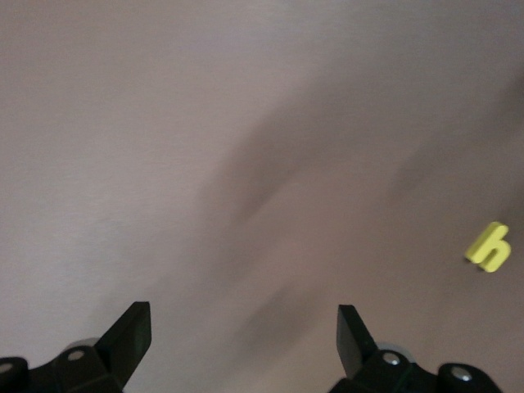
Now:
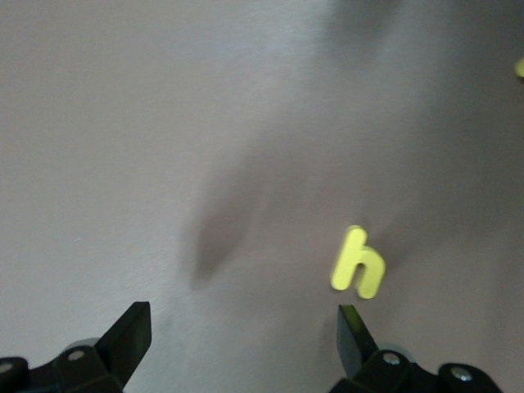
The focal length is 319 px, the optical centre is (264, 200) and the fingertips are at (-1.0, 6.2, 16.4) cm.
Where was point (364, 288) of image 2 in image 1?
[491, 265]
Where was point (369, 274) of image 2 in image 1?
[498, 256]
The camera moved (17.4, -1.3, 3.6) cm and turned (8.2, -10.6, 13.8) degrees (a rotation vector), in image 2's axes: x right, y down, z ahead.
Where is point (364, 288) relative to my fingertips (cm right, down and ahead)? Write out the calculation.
Same point in image 1: (491, 265)
Lens distortion: small
Without the rotation = (491, 265) rotated by (-8.2, 10.6, -13.8) degrees = (622, 253)
Disparity in x = 622 - 364 = 258 px
Pixels from centre = 622 - 264 = 358 px
Depth = (focal length · move right - pixels from centre · move ahead) / disparity = (319 · 17.4 - 358 · 3.6) / 258 = (5550.6 - 1288.8) / 258 = 4261.8 / 258 = 16.5 cm
Right of the camera = (x - centre x) · depth / focal length = (364 - 264) · 16.5 / 319 = 5.2 cm
Down from the camera = (y - centre y) · depth / focal length = (288 - 200) · 16.5 / 319 = 4.6 cm
Offset = (right, down, depth) - fingertips = (5.2, 4.6, 16.5) - (-1.0, 6.2, 16.4) = (6.2, -1.6, 0.1) cm
Between the fingers? no
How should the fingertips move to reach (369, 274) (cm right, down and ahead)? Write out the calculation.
Same point in image 1: (498, 256)
Lens distortion: small
Without the rotation = (498, 256) rotated by (-8.2, 10.6, -13.8) degrees = (627, 240)
Disparity in x = 627 - 369 = 258 px
Pixels from centre = 627 - 264 = 363 px
Depth = (focal length · move right - pixels from centre · move ahead) / disparity = (319 · 17.4 - 363 · 3.6) / 258 = (5550.6 - 1306.8) / 258 = 4243.8 / 258 = 16.4 cm
Right of the camera = (x - centre x) · depth / focal length = (369 - 264) · 16.4 / 319 = 5.4 cm
Down from the camera = (y - centre y) · depth / focal length = (274 - 200) · 16.4 / 319 = 3.8 cm
Offset = (right, down, depth) - fingertips = (5.4, 3.8, 16.4) - (-1.0, 6.2, 16.4) = (6.4, -2.4, 0.0) cm
Between the fingers? no
